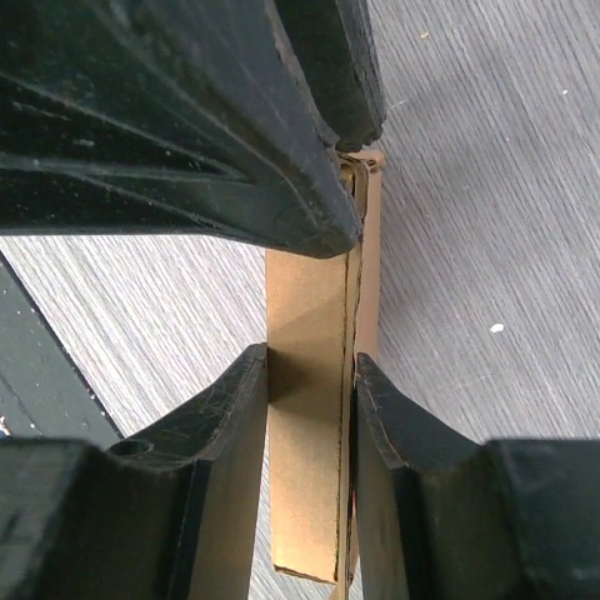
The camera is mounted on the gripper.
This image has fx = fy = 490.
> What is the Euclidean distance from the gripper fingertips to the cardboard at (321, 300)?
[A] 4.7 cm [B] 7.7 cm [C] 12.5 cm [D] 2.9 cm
[D]
